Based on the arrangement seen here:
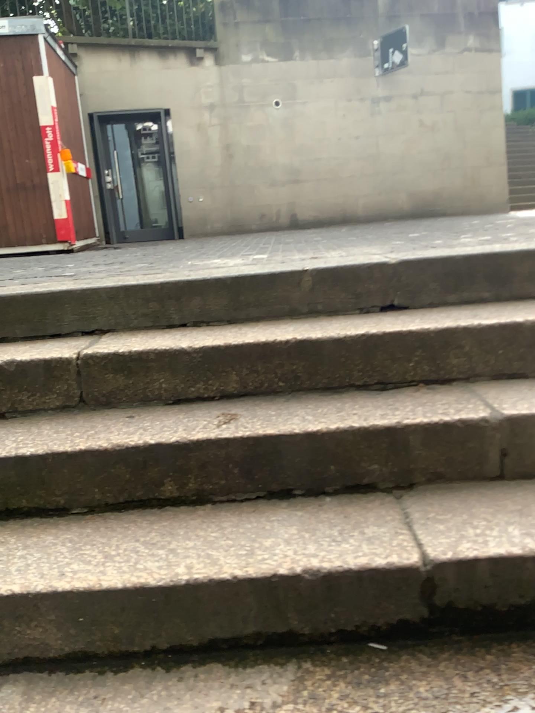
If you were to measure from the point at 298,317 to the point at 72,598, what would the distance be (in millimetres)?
1097

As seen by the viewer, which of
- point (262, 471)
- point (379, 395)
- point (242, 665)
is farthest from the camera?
point (379, 395)

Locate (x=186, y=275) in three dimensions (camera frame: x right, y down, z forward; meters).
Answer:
(-0.27, -0.25, 1.99)

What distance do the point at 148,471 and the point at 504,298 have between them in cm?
127

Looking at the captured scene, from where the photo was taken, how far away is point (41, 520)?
143cm

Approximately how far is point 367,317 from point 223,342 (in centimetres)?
47

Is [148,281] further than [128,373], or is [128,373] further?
[148,281]

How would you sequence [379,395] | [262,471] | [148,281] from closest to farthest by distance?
[262,471]
[379,395]
[148,281]

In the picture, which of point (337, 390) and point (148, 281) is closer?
point (337, 390)

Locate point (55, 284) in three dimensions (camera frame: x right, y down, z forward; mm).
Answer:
(-712, -219, 1997)

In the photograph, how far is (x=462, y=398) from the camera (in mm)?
1574

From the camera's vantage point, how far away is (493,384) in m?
1.66

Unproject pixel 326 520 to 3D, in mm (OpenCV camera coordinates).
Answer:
(135, 390, 1336)

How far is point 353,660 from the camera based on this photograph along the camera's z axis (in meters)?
1.15

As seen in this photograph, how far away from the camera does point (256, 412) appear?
1585mm

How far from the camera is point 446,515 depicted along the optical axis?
1306 mm

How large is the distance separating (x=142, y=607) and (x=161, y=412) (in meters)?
0.57

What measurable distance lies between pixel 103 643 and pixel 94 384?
0.73 m

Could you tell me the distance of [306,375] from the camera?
171 centimetres

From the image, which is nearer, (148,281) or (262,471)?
(262,471)

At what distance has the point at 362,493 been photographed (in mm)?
1460

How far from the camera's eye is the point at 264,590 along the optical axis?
3.85ft

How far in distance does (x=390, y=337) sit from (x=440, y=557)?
0.69 m
